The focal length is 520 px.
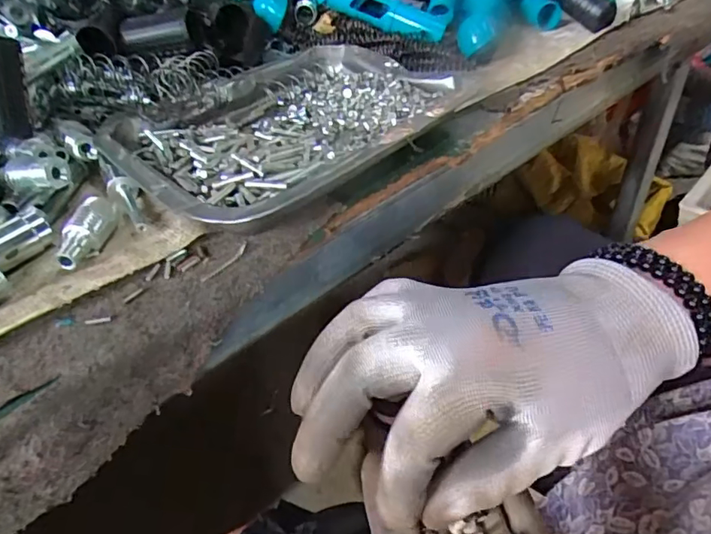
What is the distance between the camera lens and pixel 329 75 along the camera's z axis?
47.5 cm

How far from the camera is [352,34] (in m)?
0.516

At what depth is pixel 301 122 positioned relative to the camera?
42.5 cm

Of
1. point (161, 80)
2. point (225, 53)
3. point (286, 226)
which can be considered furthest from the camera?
point (225, 53)

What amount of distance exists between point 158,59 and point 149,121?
7.8 cm

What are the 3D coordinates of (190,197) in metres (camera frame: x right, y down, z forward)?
(-0.100, -0.042, 0.317)

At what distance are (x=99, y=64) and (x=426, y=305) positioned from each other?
0.350m

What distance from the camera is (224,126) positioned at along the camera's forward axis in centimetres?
40.9

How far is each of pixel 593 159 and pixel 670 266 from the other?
848mm

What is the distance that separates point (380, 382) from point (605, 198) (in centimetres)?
96.6

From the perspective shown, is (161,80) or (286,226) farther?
(161,80)

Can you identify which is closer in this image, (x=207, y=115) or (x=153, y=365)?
(x=153, y=365)

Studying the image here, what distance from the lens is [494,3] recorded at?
1.789 ft

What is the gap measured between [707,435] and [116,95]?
49.1 cm

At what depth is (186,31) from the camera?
0.418 m

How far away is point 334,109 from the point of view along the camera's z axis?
430 mm

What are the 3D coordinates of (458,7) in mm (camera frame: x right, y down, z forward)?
(110, -277, 556)

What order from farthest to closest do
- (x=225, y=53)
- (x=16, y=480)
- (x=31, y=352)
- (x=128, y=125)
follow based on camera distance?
(x=225, y=53), (x=128, y=125), (x=31, y=352), (x=16, y=480)

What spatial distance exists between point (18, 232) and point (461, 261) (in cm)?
72.9

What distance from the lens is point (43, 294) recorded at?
27.7cm

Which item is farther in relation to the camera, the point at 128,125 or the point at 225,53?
the point at 225,53

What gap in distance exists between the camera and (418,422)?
191 millimetres

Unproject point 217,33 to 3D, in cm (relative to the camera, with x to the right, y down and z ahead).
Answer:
(-12.5, -21.1, 47.3)
